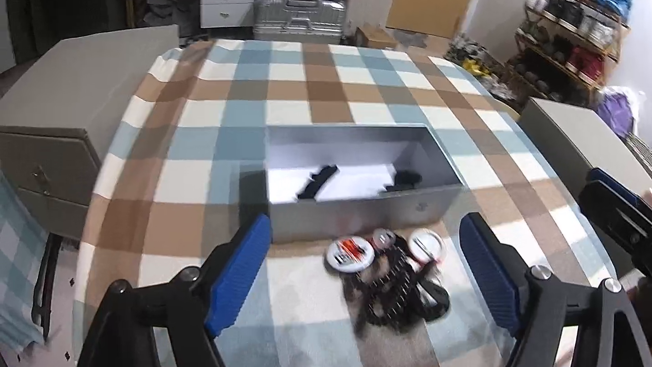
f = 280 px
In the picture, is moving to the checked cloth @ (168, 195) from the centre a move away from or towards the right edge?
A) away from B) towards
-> A
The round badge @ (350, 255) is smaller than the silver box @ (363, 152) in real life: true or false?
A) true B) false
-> A
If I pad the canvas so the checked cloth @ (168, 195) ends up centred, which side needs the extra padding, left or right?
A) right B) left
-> B
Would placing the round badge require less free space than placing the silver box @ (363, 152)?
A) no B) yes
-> B
